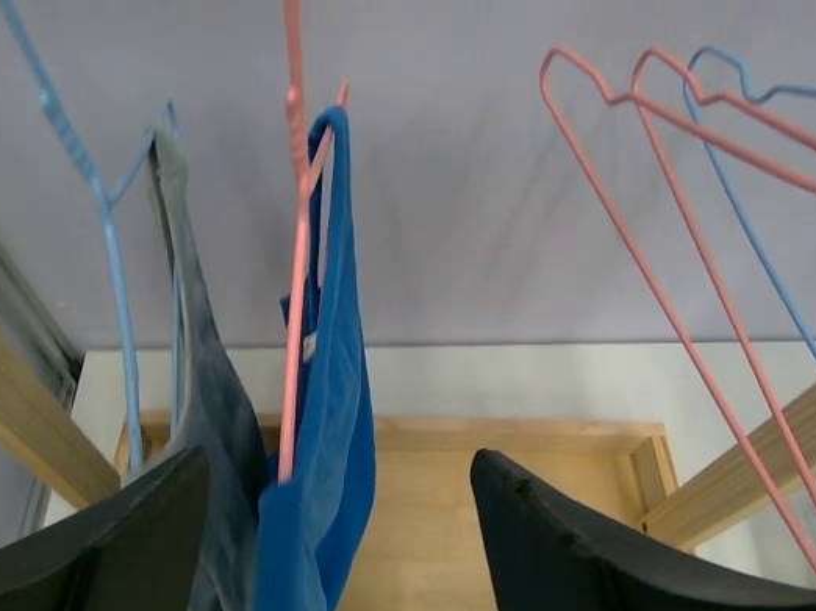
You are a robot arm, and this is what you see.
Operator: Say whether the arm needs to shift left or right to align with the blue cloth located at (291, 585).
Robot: Left.
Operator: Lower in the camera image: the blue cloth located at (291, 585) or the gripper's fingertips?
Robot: The blue cloth located at (291, 585).
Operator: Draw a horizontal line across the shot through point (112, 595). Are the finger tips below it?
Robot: No.
